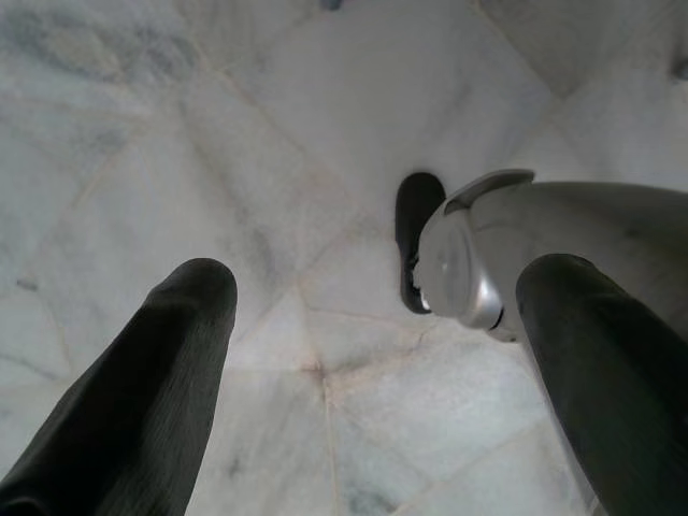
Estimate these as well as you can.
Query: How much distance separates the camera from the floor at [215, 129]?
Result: 0.572 meters or so.
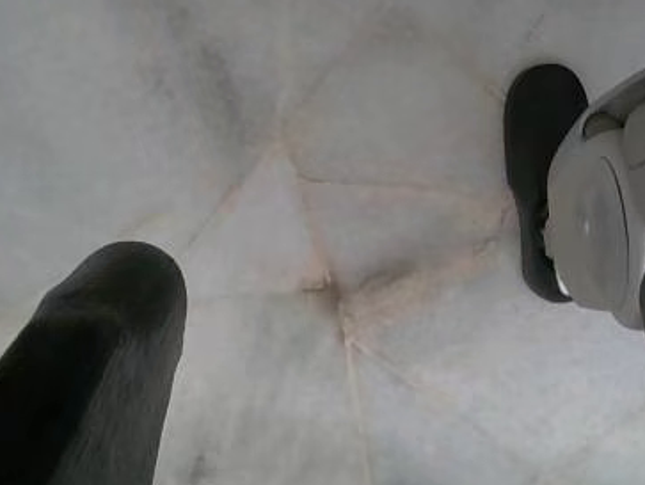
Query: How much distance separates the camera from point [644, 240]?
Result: 0.224 meters or so.
